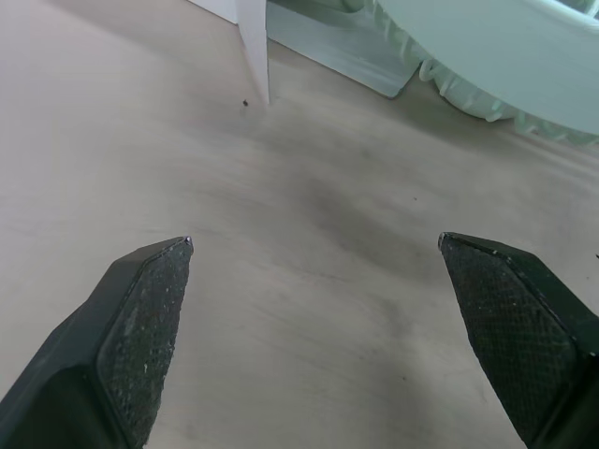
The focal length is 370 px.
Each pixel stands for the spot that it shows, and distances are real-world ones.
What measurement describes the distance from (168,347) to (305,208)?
7.9 centimetres

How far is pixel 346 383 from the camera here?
0.118m

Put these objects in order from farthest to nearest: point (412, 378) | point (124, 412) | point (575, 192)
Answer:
point (575, 192)
point (412, 378)
point (124, 412)

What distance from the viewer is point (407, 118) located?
0.175 meters

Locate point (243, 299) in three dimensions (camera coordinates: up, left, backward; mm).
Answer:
(-26, 19, -126)

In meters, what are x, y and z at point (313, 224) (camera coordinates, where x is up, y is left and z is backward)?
(0.000, -0.005, -0.143)

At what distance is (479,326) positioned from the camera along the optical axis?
0.083 meters

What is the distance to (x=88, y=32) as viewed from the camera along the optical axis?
166 mm

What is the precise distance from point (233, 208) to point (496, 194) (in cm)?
11.6

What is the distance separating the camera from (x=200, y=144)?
5.90 inches

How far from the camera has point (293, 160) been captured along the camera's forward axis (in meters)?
0.155

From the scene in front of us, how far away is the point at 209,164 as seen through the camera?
0.147 meters

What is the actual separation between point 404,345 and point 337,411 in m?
0.031

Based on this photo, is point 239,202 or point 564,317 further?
point 239,202

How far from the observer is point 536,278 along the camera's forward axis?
0.069 meters

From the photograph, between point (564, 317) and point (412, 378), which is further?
point (412, 378)

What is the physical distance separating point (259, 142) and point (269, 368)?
0.090m

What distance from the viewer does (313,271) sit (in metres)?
0.134

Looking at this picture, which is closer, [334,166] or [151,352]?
[151,352]

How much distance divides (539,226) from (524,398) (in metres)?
0.115

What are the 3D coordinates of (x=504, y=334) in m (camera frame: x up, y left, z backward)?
(-0.022, -0.041, -0.073)

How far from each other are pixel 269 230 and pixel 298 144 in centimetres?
4.3

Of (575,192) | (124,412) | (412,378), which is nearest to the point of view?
(124,412)
